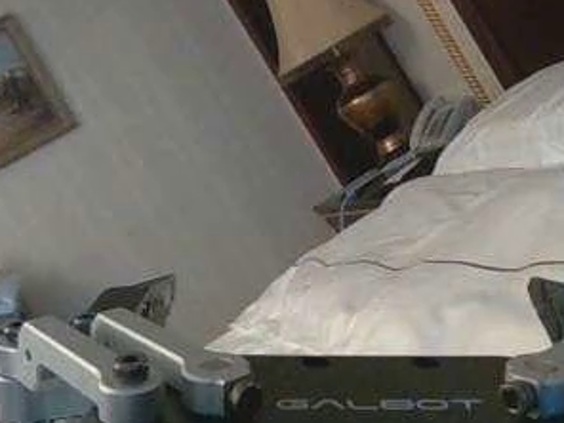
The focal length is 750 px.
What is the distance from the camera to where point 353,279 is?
121.6 cm

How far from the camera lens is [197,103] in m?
3.690

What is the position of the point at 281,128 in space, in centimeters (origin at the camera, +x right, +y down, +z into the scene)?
(-0.4, -42.7, 380.7)

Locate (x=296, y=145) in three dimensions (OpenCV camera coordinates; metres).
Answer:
(0.075, -0.340, 3.821)

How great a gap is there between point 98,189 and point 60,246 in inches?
12.10

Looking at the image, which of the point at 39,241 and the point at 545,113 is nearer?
the point at 545,113

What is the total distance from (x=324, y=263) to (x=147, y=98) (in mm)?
2357

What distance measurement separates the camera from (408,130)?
2.556 m

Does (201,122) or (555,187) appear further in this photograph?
(201,122)

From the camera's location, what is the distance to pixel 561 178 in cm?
97.7

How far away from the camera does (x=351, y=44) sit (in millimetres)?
2451

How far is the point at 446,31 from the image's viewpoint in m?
2.306

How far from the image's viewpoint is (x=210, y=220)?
368.4cm

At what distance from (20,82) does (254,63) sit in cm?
113.1

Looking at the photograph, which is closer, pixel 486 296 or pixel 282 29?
pixel 486 296

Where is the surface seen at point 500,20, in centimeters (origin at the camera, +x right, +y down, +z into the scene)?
(59.8, -52.3, 197.4)

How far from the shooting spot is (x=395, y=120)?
252.9cm

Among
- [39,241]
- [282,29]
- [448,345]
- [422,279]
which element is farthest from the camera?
[39,241]

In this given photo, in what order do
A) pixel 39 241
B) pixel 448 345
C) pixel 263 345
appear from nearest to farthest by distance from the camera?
1. pixel 448 345
2. pixel 263 345
3. pixel 39 241

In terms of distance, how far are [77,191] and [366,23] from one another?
5.757 ft

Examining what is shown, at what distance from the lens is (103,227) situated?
11.620 feet

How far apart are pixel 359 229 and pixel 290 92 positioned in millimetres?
2237

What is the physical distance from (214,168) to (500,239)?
2840 mm
